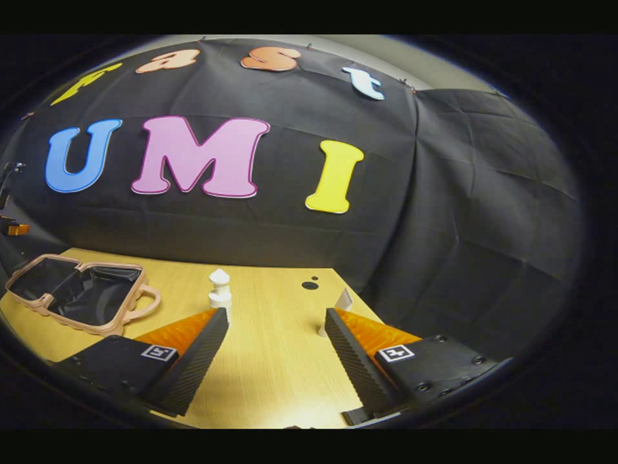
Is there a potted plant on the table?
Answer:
No, there is no potted plant on the table.
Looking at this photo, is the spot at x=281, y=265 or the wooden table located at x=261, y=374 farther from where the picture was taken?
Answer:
The spot at x=281, y=265
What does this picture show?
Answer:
A fisheye view shows two black and orange gripper fingers over a light wooden table with a few objects on it, in front of a black cloth backdrop with colourful letters.
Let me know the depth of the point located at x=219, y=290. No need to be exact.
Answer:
12 inches
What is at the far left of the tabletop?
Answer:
It is an open pink case with a dark interior and a handle.
